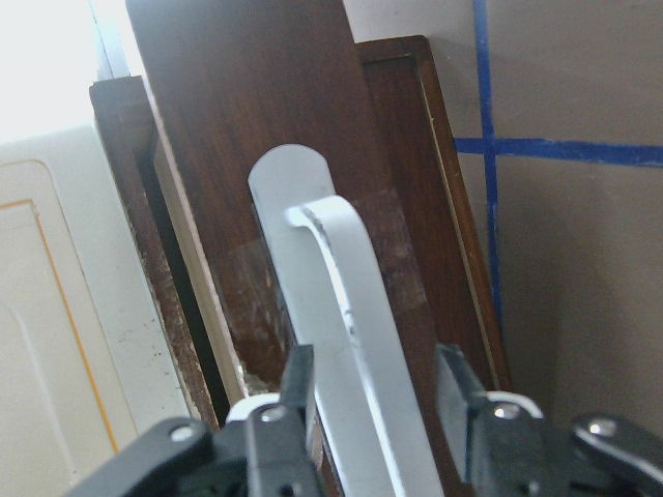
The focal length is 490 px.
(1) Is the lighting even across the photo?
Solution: No, the upper left corner is very bright and washed out, while the rest is dimmer.
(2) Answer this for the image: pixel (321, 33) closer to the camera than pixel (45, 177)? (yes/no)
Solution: Yes
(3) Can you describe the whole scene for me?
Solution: A dark brown wooden panel with a white handle mounted on it runs diagonally through the view, with more dark wood framing around it. To the left is a pale panel with an orange line on it, and to the right is a brownish surface marked with crossing strips of blue tape. Black gripper parts show along the bottom edge.
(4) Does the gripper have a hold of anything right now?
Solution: It doesn't appear to be gripping anything; its black fingers are apart, on either side of the white handle.
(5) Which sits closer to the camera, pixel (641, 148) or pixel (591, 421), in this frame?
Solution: Pixel (591, 421)
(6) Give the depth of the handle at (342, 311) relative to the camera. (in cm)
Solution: 14.2 centimeters
